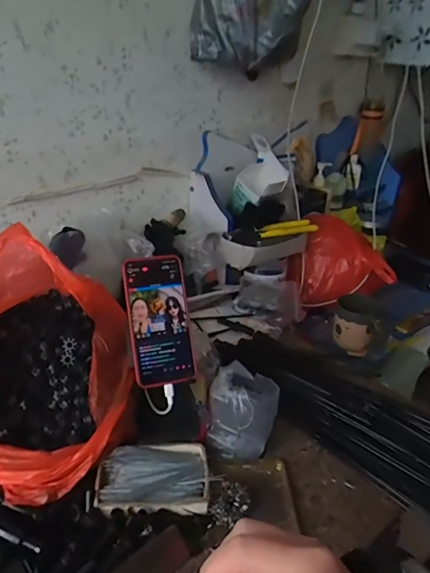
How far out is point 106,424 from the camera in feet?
1.665

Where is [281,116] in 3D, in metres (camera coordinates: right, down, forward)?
(0.156, -0.401, 1.047)

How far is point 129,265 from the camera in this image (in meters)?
0.571

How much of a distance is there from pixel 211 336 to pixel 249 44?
0.532 meters

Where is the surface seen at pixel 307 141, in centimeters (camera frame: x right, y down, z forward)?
(23.9, -37.2, 114.2)

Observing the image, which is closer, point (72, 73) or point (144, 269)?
point (144, 269)

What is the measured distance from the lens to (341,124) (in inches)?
47.93

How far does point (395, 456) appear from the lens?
57.9cm

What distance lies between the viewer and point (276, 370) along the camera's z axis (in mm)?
703

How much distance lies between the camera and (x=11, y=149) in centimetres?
71.7

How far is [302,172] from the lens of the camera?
114.4 centimetres

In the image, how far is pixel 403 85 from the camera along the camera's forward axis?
111.1cm

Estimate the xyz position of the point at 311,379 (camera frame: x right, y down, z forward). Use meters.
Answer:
(0.150, 0.145, 0.691)

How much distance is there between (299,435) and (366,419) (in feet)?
0.317

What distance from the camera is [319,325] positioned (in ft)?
3.221

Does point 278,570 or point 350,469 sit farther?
point 350,469

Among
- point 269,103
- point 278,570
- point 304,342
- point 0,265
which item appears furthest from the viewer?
point 269,103

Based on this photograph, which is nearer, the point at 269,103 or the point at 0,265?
the point at 0,265

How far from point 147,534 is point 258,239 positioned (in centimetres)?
58.4

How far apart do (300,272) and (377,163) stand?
0.472 meters

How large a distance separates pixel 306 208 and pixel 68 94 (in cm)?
62.0

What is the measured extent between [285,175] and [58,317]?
0.571 m

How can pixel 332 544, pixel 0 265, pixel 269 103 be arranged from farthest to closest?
pixel 269 103, pixel 0 265, pixel 332 544
